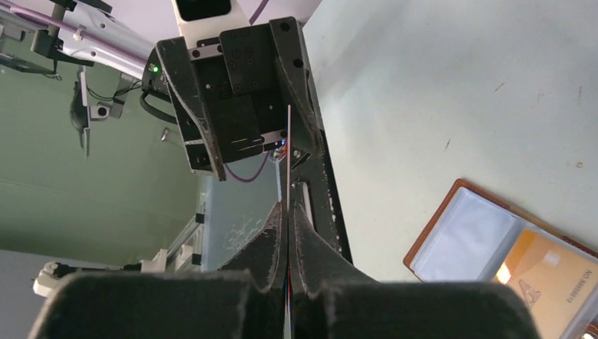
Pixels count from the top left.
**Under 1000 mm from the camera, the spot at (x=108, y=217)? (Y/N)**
N

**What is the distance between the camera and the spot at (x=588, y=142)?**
roughly 248 mm

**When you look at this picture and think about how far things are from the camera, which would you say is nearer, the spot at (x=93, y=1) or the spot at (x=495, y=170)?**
the spot at (x=495, y=170)

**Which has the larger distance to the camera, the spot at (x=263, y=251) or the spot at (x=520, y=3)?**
the spot at (x=520, y=3)

